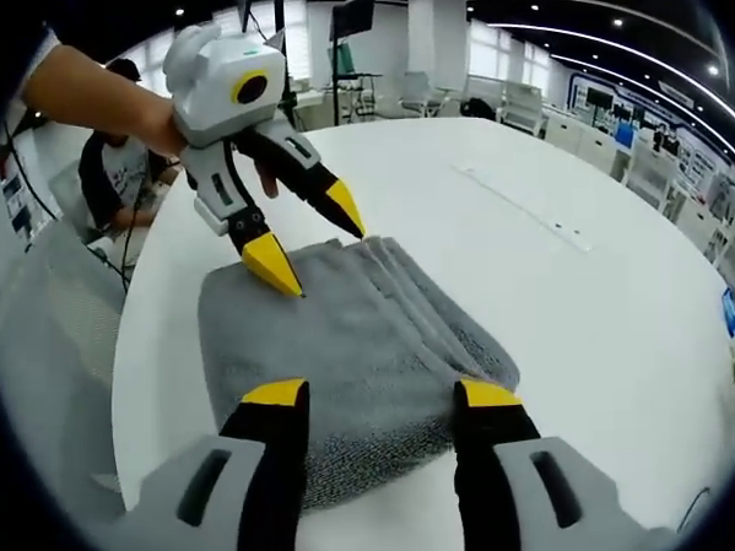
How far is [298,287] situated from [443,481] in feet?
0.52

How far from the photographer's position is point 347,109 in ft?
6.84

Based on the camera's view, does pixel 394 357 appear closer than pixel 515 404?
No

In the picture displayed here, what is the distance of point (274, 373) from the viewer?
14.0 cm

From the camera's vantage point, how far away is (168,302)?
22.9 centimetres

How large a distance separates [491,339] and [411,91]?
3.66m

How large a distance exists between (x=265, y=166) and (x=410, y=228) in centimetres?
17.5

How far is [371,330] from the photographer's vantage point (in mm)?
163

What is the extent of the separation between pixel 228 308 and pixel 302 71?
15.772 ft

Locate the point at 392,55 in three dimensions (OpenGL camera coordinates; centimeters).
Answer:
(41.3, 394.7, -344.4)

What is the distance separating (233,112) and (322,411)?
0.622ft

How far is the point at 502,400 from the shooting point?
0.09 meters

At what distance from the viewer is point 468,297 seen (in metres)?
0.22

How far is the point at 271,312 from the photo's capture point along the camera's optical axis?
0.17 meters

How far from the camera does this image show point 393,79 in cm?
370.7

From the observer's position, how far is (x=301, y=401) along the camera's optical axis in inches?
3.65

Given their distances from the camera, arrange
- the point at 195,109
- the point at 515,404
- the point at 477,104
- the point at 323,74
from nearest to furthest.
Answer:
the point at 515,404, the point at 195,109, the point at 477,104, the point at 323,74

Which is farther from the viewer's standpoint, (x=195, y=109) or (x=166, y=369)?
(x=166, y=369)

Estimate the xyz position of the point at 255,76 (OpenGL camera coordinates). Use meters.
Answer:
(-0.071, 0.123, -0.116)

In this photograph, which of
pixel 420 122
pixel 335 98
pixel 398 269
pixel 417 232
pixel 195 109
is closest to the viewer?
pixel 195 109

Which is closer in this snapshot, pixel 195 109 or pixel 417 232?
pixel 195 109

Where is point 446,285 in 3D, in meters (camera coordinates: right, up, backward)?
(0.073, -0.009, -0.234)

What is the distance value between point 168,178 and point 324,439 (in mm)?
1081
